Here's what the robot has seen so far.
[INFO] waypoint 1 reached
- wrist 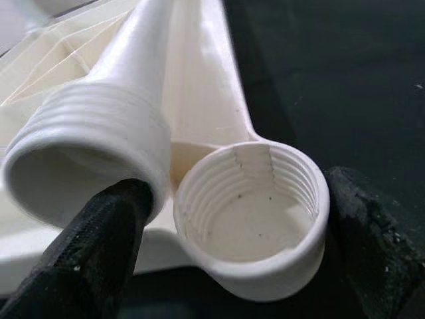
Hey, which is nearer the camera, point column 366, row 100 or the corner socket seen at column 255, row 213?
The corner socket seen at column 255, row 213

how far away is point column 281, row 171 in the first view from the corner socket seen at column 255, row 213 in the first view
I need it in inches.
About 1.0 inches

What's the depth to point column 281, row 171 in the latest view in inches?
About 4.3 inches

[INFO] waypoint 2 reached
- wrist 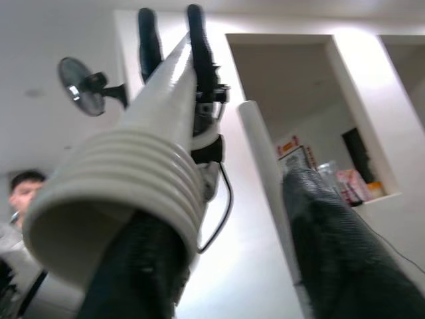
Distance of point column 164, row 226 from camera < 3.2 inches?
Yes

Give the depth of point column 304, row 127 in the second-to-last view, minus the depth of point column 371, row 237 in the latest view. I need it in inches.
4.4 inches

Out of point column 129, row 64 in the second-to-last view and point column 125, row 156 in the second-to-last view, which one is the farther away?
Point column 129, row 64 in the second-to-last view

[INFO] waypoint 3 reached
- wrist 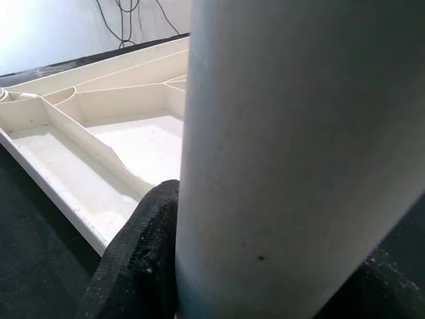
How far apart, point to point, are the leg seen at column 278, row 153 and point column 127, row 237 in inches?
About 1.6 inches

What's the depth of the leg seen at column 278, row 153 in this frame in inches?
About 1.8 inches

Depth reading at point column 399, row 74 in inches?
About 1.5 inches

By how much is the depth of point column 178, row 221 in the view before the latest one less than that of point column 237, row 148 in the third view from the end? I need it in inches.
1.8 inches

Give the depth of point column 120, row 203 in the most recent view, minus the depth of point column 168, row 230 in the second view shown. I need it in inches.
4.5 inches

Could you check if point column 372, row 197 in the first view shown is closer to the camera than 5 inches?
Yes

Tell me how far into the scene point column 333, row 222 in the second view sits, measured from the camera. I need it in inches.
About 2.6 inches

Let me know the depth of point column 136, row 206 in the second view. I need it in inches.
About 2.3 inches

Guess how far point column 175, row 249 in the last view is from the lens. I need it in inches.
About 2.5 inches

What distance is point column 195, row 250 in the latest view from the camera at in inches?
About 2.2 inches

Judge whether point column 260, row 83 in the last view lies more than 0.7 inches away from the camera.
Yes

